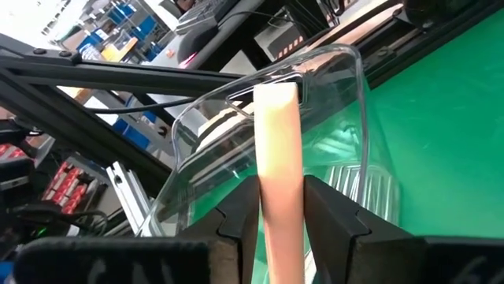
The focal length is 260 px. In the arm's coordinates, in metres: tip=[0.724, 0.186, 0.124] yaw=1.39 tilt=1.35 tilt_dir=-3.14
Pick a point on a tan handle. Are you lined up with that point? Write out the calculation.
Tan handle: pixel (277, 197)
Where the gripper would land if lowered vertically: (375, 277)
Error right in the image ≈ 0.003 m
Error up in the image ≈ -0.012 m (measured parallel to the ground, though from here the point appears above the landing spot)
Image right, in the arm's axes = (cos(yaw), sin(yaw)) = (cos(1.39), sin(1.39)) = (0.180, 0.984)
Image up, in the arm's axes = (-sin(yaw), cos(yaw)) = (-0.984, 0.180)
Move = error right · image right + error up · image up = 0.003 · (0.180, 0.984) + (-0.012) · (-0.984, 0.180) = (0.012, 0.001) m
Target = tip + move = (0.724, 0.186) + (0.012, 0.001) = (0.736, 0.187) m
Distance to move = √(0.012² + 0.001²) = 0.012 m
Lined up (within 0.02 m)? 0.012 < 0.02, so yes
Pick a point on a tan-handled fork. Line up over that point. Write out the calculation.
Tan-handled fork: pixel (277, 142)
Where the gripper would land if lowered vertically: (375, 277)
Error right in the image ≈ 0.013 m (measured parallel to the ground, though from here the point appears left of the landing spot)
Error up in the image ≈ -0.001 m
Image right, in the arm's axes = (cos(yaw), sin(yaw)) = (cos(1.39), sin(1.39)) = (0.180, 0.984)
Image up, in the arm's axes = (-sin(yaw), cos(yaw)) = (-0.984, 0.180)
Move = error right · image right + error up · image up = 0.013 · (0.180, 0.984) + (-0.001) · (-0.984, 0.180) = (0.003, 0.013) m
Target = tip + move = (0.724, 0.186) + (0.003, 0.013) = (0.727, 0.199) m
Distance to move = √(0.003² + 0.013²) = 0.013 m
Lined up already (within 0.02 m)? 0.013 < 0.02, so yes
